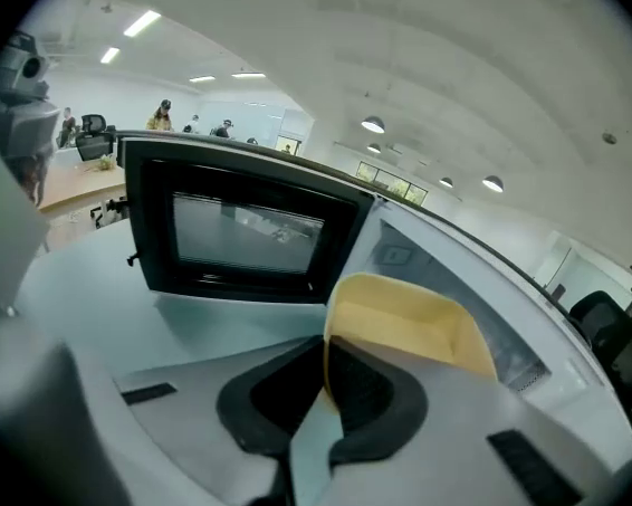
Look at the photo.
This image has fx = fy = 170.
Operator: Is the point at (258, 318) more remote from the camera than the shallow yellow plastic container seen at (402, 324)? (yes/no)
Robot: Yes
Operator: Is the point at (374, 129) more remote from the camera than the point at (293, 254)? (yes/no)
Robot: Yes
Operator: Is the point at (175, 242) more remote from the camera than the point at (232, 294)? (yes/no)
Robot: No
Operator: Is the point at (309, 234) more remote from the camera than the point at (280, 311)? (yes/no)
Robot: No
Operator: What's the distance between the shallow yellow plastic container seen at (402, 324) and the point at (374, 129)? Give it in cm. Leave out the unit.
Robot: 389.6
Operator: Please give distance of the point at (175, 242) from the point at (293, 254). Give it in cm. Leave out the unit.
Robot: 18.2
